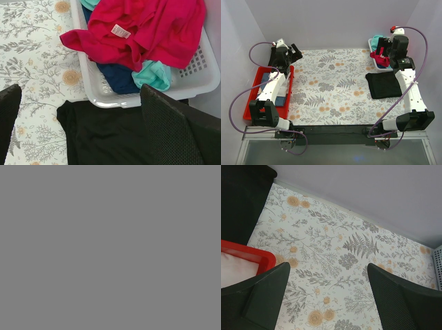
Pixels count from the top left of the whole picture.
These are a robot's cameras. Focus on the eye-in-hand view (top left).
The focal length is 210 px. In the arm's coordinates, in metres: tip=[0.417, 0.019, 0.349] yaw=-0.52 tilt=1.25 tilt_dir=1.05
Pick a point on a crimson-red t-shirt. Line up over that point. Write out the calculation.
Crimson-red t-shirt: at (150, 20)
Going straight down, the gripper lands at: (81, 124)
Gap right in the picture ≈ 0.140 m
Gap up in the picture ≈ 0.194 m
Picture right, in the arm's axes = (cos(yaw), sin(yaw)) = (cos(-0.52), sin(-0.52)) = (0.868, -0.497)
Picture up, in the arm's axes = (-sin(yaw), cos(yaw)) = (0.497, 0.868)
Move = gap right × picture right + gap up × picture up = 0.140 × (0.868, -0.497) + 0.194 × (0.497, 0.868) = (0.218, 0.099) m
Target = tip + move = (0.417, 0.019) + (0.218, 0.099) = (0.635, 0.118) m
Distance to move = √(0.218² + 0.099²) = 0.239 m
Lined up before moving (within 0.02 m)? 0.239 ≥ 0.02, so no
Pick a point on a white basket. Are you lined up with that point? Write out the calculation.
White basket: at (200, 80)
Going straight down, the gripper lands at: (81, 124)
Gap right in the picture ≈ 0.243 m
Gap up in the picture ≈ 0.084 m
Picture right, in the arm's axes = (cos(yaw), sin(yaw)) = (cos(-0.52), sin(-0.52)) = (0.868, -0.497)
Picture up, in the arm's axes = (-sin(yaw), cos(yaw)) = (0.497, 0.868)
Move = gap right × picture right + gap up × picture up = 0.243 × (0.868, -0.497) + 0.084 × (0.497, 0.868) = (0.253, -0.048) m
Target = tip + move = (0.417, 0.019) + (0.253, -0.048) = (0.670, -0.029) m
Distance to move = √(0.253² + (-0.048)²) = 0.258 m
Lined up (within 0.02 m)? 0.258 ≥ 0.02, so no
